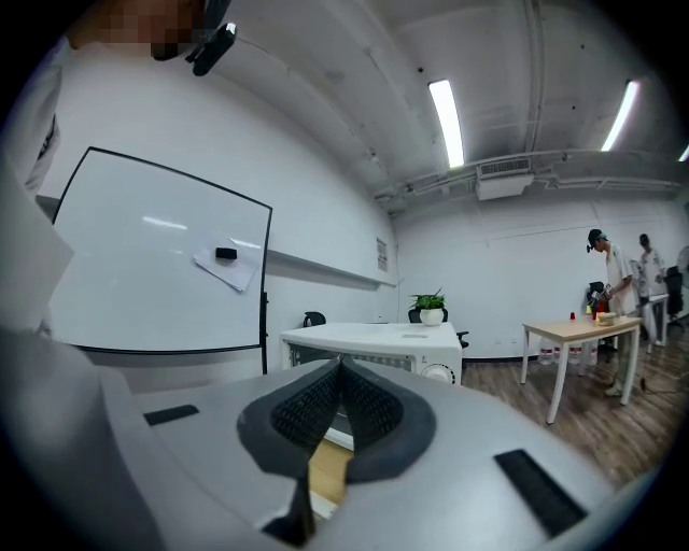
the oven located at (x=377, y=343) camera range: 0.27 m
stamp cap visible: no
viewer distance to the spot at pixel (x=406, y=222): 3.18 m
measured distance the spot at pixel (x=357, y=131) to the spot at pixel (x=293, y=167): 0.95 m
